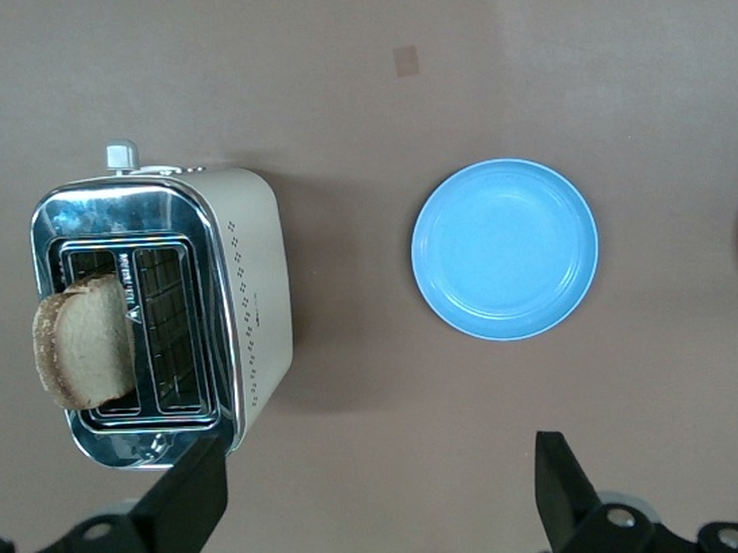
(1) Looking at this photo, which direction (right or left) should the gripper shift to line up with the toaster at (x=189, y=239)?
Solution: left
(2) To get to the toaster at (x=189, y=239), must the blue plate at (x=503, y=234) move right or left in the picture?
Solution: left
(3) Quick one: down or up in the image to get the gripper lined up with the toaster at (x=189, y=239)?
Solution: up
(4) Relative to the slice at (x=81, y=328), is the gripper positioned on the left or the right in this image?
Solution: right
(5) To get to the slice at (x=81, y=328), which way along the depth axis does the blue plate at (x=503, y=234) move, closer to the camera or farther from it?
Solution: closer
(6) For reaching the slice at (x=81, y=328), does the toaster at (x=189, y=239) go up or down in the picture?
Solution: down
